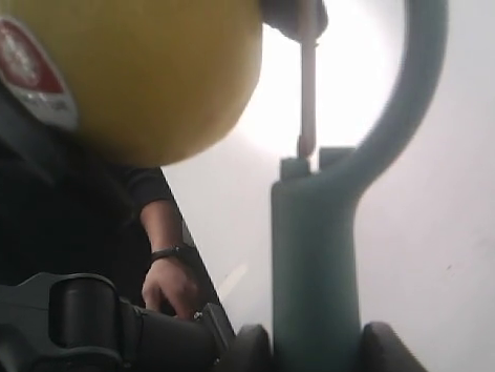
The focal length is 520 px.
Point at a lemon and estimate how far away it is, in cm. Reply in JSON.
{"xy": [128, 75], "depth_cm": 9.4}
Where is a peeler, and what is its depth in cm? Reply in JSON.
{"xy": [316, 306], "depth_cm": 10.2}
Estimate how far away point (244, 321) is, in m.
0.491
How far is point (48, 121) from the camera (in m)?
0.102
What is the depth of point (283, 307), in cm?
10.4
